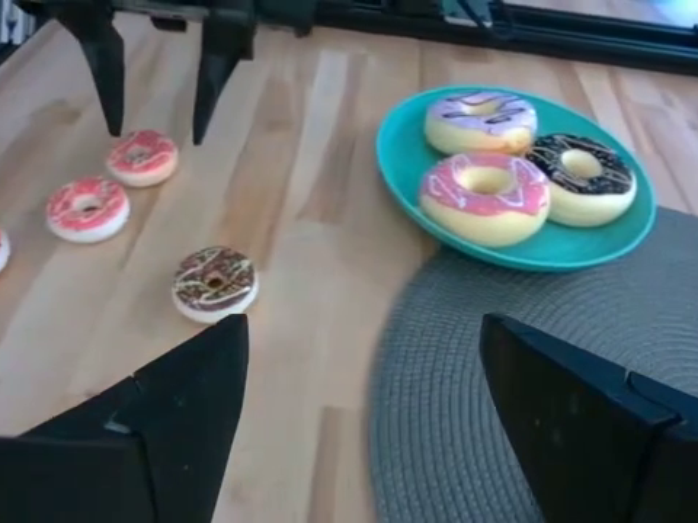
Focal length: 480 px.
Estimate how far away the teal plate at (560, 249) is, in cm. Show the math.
Actual size ~ 19.5 cm
Edge pixels: (378, 134), (652, 225)
Size in the image = sqrt((652 - 378)**2 + (225 - 134)**2) = 289 px
Distance from the camera = focal length * actual size / size in the image = 480 * 19.5 / 289 = 32.4 cm
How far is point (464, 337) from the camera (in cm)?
27.8
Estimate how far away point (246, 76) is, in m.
0.434
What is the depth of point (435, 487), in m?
0.225
